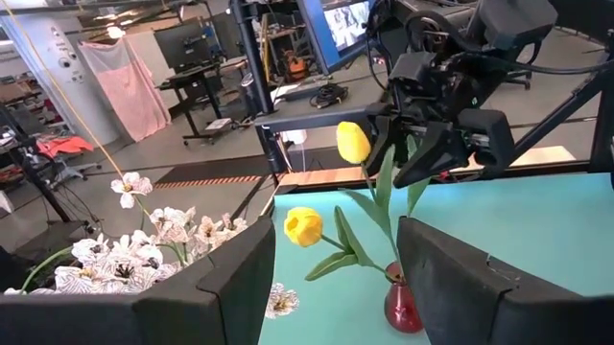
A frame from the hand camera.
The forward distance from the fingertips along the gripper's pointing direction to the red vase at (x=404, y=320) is 25.0 centimeters.
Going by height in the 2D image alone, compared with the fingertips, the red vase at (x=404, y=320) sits lower.
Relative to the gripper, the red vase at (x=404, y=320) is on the right.
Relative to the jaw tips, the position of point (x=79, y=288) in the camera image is lower.
